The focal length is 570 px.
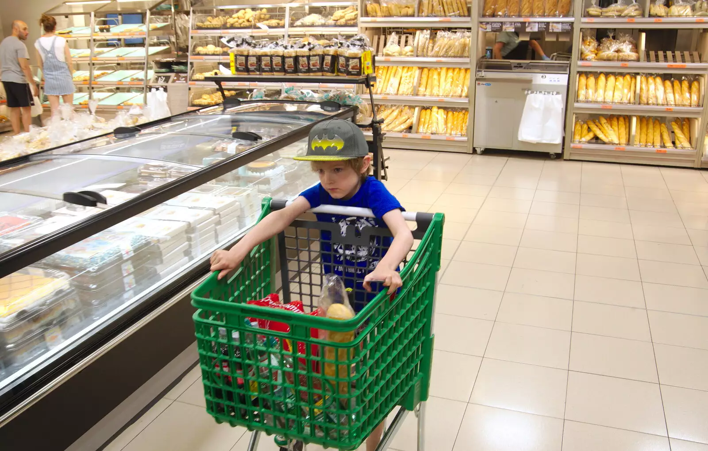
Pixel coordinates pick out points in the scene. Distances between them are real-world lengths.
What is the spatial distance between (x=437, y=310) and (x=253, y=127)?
1.53 metres

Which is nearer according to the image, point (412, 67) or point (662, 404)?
point (662, 404)

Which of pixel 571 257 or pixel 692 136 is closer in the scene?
pixel 571 257

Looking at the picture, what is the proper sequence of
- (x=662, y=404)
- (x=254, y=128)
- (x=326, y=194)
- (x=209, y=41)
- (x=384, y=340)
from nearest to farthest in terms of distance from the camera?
(x=384, y=340), (x=326, y=194), (x=662, y=404), (x=254, y=128), (x=209, y=41)

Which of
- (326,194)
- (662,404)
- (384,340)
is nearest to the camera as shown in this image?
(384,340)

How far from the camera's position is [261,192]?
3453mm

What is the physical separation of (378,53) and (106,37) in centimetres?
432

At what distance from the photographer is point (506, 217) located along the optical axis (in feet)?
15.4

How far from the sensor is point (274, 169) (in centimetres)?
380

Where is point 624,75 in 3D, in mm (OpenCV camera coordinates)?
(3078, -1714, 6457)

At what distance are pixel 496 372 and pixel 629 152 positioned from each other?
466 centimetres

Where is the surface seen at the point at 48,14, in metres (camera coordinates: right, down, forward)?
(-4.94, -3.41, 9.16)

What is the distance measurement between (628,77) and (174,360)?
5923 millimetres

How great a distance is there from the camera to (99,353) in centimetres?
200

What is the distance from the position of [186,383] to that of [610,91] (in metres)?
5.68

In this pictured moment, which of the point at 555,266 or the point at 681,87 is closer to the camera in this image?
the point at 555,266

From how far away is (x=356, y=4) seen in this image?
7148 millimetres

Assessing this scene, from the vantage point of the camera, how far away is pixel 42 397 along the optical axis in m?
1.78

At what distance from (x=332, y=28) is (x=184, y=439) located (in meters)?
6.07

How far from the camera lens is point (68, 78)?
24.7 ft

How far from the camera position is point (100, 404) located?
6.66 feet

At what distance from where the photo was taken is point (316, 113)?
12.6 feet

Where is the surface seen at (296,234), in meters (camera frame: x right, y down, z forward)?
(-0.17, 0.03, 1.68)
